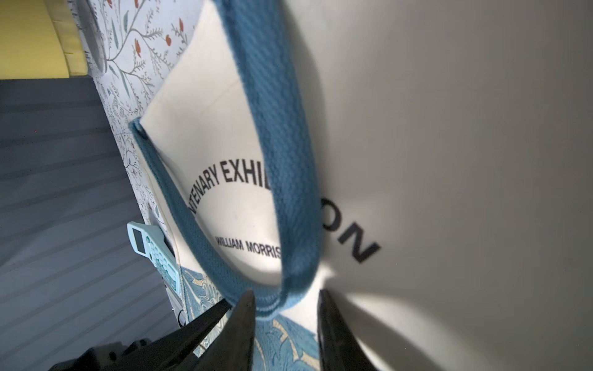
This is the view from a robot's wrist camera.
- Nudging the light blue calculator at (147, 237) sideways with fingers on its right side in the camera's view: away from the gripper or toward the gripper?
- Away from the gripper.
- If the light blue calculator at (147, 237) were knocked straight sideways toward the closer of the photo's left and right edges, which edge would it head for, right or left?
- Left.
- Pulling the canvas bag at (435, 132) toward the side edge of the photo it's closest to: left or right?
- Right.
